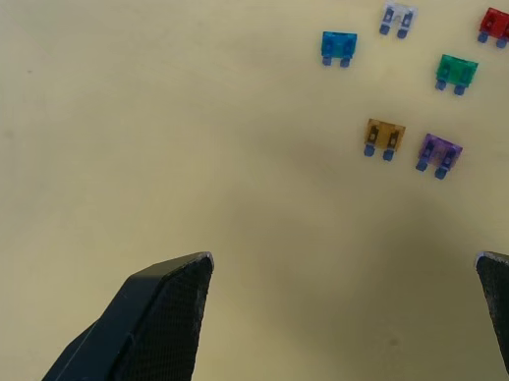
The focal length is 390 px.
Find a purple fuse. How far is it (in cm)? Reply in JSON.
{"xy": [440, 152], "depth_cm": 18.2}
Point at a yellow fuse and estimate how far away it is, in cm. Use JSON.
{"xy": [383, 135], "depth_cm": 18.8}
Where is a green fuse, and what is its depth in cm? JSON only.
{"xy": [456, 71], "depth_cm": 19.1}
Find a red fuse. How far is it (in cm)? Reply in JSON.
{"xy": [499, 25], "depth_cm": 19.5}
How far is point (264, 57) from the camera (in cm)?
20.7
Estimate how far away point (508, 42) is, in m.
0.195
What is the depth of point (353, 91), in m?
0.199
